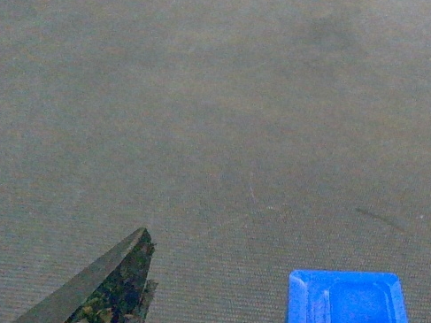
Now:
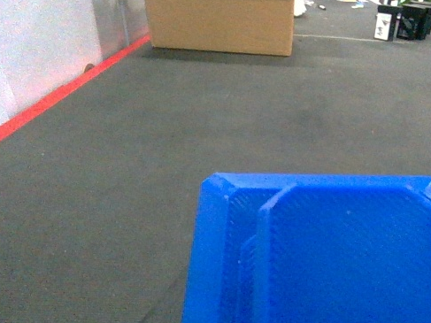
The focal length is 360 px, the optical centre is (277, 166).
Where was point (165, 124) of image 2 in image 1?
[95, 42]
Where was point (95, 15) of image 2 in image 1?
out of view
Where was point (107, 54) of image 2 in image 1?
out of view
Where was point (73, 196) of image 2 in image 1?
out of view
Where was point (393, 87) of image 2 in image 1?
out of view
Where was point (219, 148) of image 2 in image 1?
[167, 88]
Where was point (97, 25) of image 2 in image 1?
out of view
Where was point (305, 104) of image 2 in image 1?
[327, 9]
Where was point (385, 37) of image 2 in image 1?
out of view
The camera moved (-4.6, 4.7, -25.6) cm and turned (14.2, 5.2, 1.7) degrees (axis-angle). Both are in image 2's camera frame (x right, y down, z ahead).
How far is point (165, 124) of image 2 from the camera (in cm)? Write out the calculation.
Same point in image 1: (95, 42)
Lens distortion: small
Without the rotation = (95, 42) rotated by (-14.2, -5.2, -1.7) degrees = (60, 138)
Disparity in x = 60 - 165 = -105 px
Pixels from centre = 60 - 277 = -217 px
Depth = (focal length · move right - pixels from centre · move ahead) / disparity = (360 · (-4.6) - (-217) · (-25.6)) / (-105) = (-1656 - 5555.2) / (-105) = -7211.2 / (-105) = 68.7 cm
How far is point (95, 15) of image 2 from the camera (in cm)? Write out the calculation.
Same point in image 1: out of view, so can't triangulate
Depth by eye ≈ 98.7 cm
